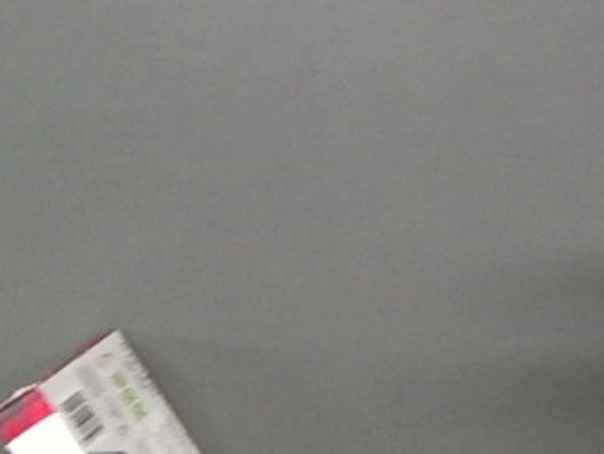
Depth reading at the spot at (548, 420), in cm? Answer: 55.4 cm
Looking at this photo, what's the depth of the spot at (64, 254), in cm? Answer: 62.1 cm
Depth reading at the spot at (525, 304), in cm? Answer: 54.2 cm
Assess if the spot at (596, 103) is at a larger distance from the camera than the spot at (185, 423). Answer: No
